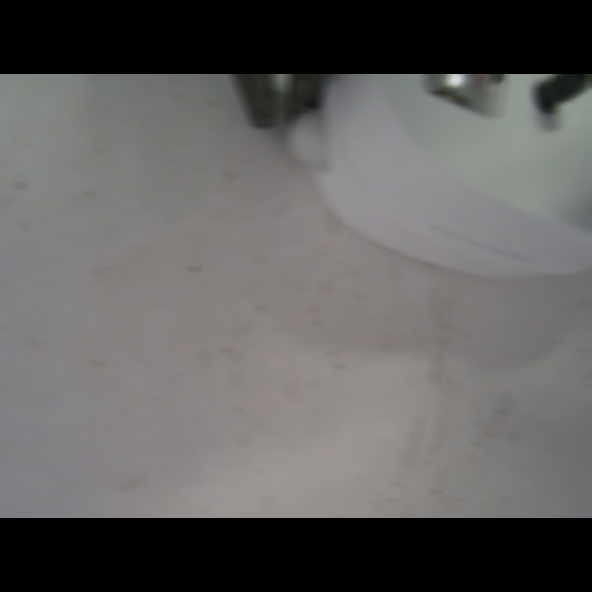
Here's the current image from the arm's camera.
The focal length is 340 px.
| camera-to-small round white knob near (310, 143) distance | 9.0 centimetres. |
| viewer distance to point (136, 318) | 8.6 centimetres. |
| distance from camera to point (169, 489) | 8.5 centimetres. |
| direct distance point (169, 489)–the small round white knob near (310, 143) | 9.0 centimetres. |
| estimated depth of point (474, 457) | 10.7 centimetres. |
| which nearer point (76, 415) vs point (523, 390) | Point (76, 415). |
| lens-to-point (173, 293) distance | 8.9 centimetres. |
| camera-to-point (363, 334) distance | 10.1 centimetres. |
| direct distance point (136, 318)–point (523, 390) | 12.0 centimetres. |
